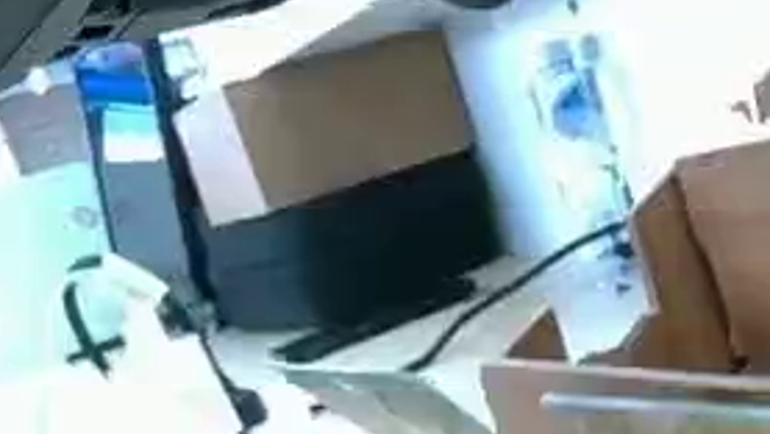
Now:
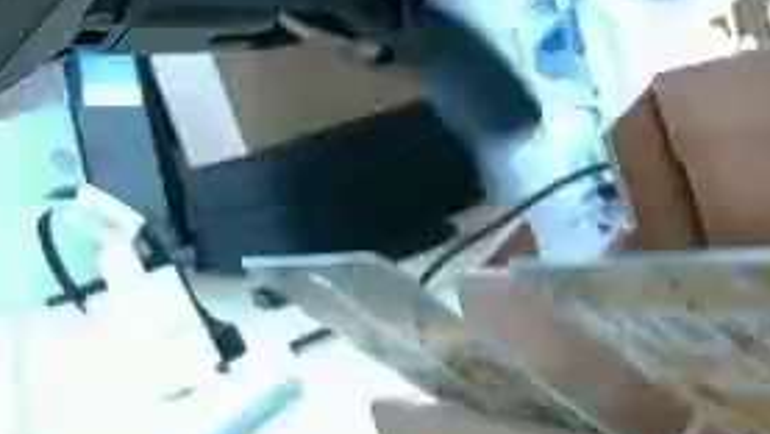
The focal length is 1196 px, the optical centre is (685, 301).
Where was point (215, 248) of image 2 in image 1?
[235, 307]
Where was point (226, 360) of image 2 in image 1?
[247, 428]
